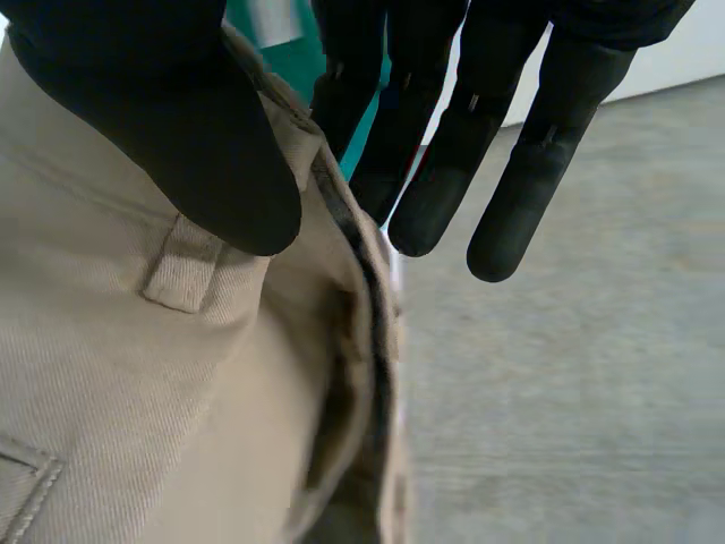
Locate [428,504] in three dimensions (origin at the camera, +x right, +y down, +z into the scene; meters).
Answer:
(0.090, 0.305, 0.572)

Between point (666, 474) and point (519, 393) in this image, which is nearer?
point (666, 474)

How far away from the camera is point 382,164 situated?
152 millimetres

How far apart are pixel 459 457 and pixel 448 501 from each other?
56mm

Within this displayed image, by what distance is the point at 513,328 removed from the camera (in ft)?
2.106

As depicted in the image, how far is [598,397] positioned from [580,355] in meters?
0.057

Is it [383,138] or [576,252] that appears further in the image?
[576,252]

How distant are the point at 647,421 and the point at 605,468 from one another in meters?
0.077

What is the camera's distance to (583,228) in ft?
2.216

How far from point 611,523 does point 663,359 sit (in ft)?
0.674

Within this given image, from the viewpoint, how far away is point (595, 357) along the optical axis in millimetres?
583

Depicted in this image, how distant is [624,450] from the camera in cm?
52.4

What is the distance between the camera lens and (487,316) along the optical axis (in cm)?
66.4

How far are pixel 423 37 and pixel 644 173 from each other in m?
0.696

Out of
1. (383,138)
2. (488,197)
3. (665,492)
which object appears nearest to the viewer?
(383,138)

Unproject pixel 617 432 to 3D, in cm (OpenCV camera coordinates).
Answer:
(31.4, 19.9, 53.5)

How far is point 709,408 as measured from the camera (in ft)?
1.686

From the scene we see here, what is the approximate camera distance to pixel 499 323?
653mm

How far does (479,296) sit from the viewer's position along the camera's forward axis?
0.684m

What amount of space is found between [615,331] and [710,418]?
136 mm

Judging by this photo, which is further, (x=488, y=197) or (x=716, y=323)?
(x=488, y=197)

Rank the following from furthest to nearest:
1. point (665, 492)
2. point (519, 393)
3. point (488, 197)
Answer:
point (488, 197) > point (519, 393) > point (665, 492)

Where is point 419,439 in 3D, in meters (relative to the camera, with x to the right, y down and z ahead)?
(0.084, 0.236, 0.616)
